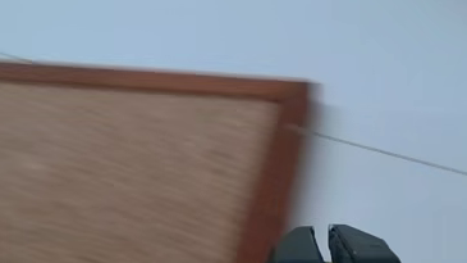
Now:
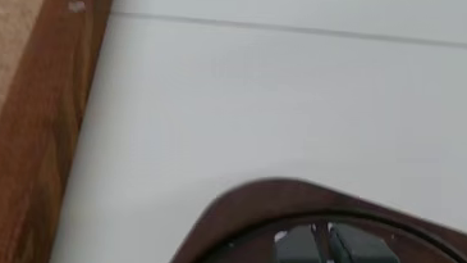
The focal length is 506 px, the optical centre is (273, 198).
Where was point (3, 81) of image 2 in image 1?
[240, 180]
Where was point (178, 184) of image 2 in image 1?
out of view
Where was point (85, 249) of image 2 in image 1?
out of view
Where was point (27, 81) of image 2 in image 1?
[261, 184]
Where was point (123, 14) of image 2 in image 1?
[326, 139]
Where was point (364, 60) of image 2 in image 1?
out of view
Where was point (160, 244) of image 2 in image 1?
out of view
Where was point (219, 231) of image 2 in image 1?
out of view
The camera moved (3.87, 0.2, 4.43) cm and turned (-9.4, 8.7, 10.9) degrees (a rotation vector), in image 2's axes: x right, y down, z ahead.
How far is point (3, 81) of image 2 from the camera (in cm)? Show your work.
Match in image 1: (240, 180)
Lens distortion: too large to triangulate
Depth ~ 16.6 cm
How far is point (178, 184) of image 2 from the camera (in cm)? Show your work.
Match in image 1: out of view, so can't triangulate
Depth ~ 14.8 cm
